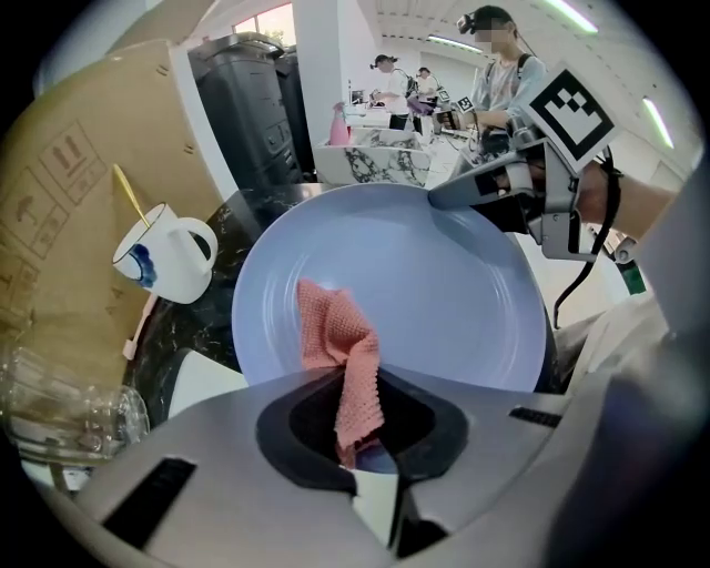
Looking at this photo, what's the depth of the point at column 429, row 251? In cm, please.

17.3 cm

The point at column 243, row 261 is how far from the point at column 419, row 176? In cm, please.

66.6 cm

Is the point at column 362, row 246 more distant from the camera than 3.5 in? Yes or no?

yes

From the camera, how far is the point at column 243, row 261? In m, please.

0.171 m

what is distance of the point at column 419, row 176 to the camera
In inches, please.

22.0 in

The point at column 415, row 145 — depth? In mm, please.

646 mm

